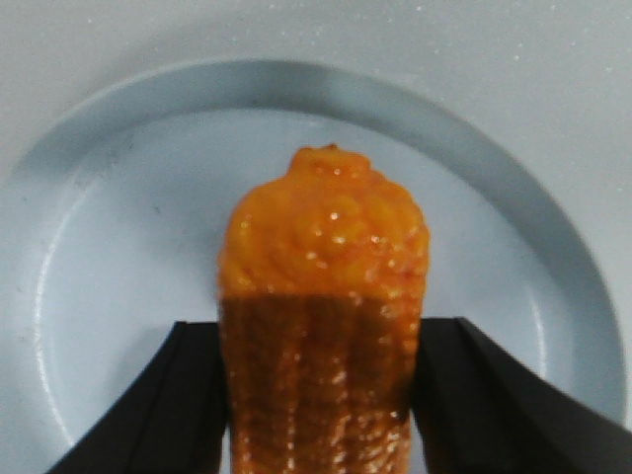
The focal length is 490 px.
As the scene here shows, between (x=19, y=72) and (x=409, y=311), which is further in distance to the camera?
(x=19, y=72)

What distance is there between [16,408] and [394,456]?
12.6 centimetres

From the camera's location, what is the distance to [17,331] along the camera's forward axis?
15.2 centimetres

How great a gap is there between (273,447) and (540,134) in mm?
101

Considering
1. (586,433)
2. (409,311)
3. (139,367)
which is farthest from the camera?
(139,367)

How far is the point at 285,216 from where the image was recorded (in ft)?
0.288

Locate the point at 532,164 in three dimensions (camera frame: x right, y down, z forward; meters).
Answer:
(0.058, -0.016, 0.130)

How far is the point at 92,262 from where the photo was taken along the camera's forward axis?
0.490ft

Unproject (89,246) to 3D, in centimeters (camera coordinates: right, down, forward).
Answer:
(-6.7, 0.6, 14.8)

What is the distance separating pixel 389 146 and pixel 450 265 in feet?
0.125

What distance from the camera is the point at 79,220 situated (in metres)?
0.144

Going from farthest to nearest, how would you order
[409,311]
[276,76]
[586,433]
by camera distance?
[276,76], [409,311], [586,433]

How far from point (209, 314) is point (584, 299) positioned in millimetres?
105

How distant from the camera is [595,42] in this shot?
0.401 feet

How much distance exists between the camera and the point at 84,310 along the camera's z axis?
6.04 inches

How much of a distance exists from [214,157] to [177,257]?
0.033 metres

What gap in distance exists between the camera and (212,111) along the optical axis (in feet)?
0.424

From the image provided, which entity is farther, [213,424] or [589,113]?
[589,113]

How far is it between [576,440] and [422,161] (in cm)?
8.0

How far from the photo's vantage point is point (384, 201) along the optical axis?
9.2 cm

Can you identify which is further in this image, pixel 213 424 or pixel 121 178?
pixel 121 178

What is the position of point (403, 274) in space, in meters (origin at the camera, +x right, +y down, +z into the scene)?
(0.017, 0.009, 0.092)

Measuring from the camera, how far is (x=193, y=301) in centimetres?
14.9
